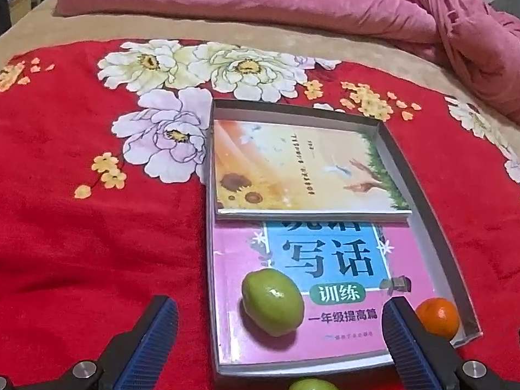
The green apple seen at (273, 302): how wide? In inches, please.
1.5 inches

Distance of the large orange seen at (437, 312) from the lens? In inches, please.
9.6 inches

What's the distance from my viewpoint to the green apple seen at (273, 302)? In inches, please.
8.8 inches

